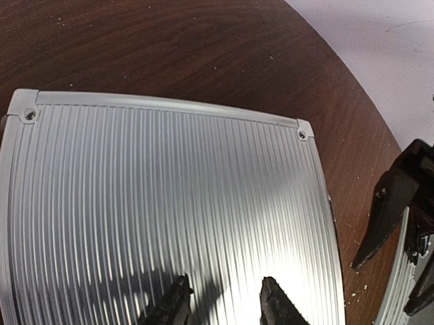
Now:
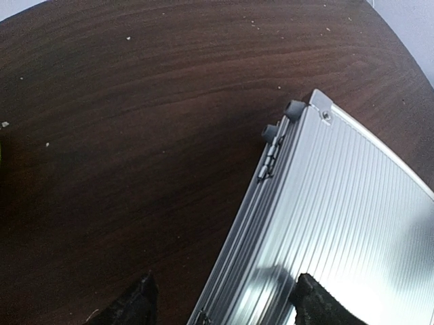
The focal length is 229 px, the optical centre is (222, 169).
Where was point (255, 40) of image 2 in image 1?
[57, 39]
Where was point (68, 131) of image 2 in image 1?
out of view
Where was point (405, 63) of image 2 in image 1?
[281, 16]
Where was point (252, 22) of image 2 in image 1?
[60, 19]
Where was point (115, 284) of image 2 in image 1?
out of view
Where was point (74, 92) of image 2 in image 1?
out of view
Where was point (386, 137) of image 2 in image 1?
[236, 101]
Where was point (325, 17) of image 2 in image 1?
out of view
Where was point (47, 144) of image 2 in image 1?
out of view
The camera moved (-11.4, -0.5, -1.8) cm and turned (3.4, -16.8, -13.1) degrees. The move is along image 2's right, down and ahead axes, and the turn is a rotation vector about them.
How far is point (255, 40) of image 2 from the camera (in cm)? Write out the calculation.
Match in image 1: (57, 39)
Lens distortion: too large to triangulate
Estimated depth: about 22.0 cm
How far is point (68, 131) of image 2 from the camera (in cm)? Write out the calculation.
Match in image 1: out of view, so can't triangulate
Estimated depth: about 14.5 cm
